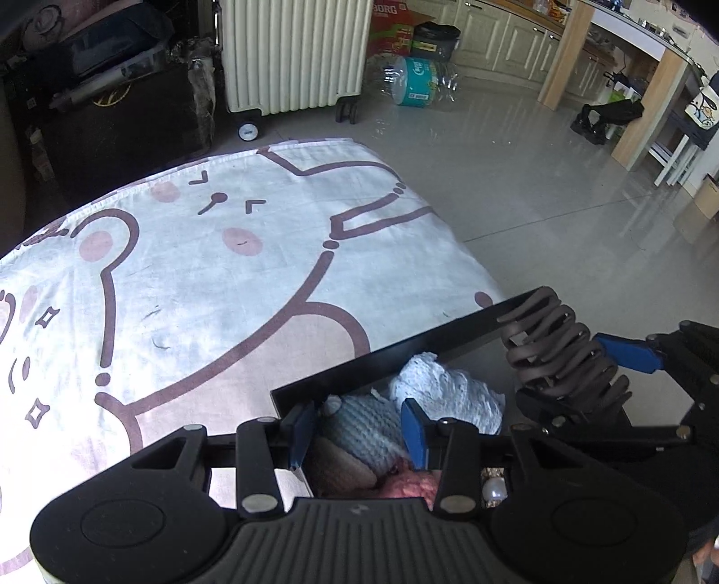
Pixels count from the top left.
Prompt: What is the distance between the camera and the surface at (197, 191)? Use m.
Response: 0.322 m

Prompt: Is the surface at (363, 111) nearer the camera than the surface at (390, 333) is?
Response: No

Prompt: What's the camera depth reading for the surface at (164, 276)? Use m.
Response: 0.263 m

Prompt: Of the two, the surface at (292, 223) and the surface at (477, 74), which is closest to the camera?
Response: The surface at (292, 223)

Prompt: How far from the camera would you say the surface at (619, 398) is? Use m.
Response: 0.154 m

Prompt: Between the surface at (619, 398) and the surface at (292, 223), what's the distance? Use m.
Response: 0.308 m

